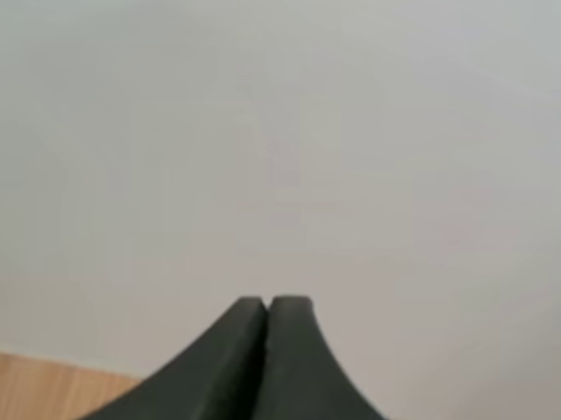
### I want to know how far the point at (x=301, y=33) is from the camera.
355 mm

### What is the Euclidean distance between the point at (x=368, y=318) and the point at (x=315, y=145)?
140 mm

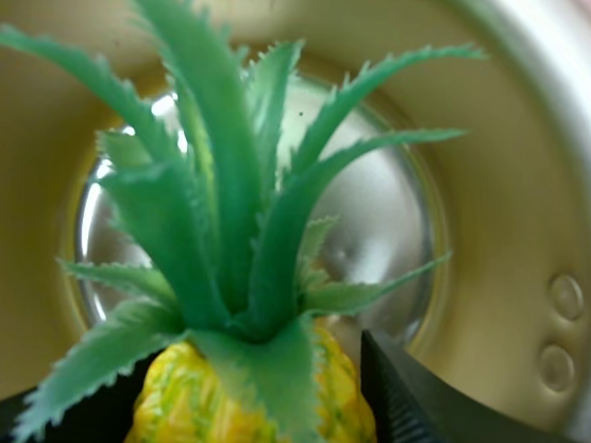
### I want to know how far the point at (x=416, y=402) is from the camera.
69 mm

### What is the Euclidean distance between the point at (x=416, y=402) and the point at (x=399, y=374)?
12 mm

